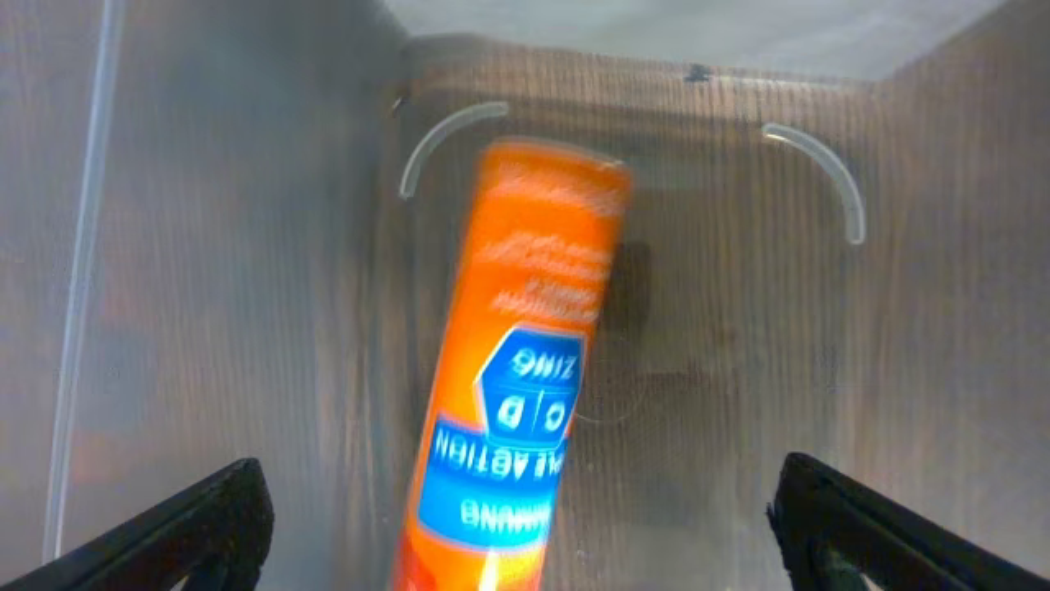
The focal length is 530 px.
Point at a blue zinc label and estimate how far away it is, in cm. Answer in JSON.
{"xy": [494, 467], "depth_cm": 9.4}
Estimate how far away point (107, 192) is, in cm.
13.8
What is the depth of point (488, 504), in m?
0.10
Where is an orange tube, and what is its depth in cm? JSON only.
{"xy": [552, 187], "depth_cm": 9.2}
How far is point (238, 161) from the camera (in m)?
0.13
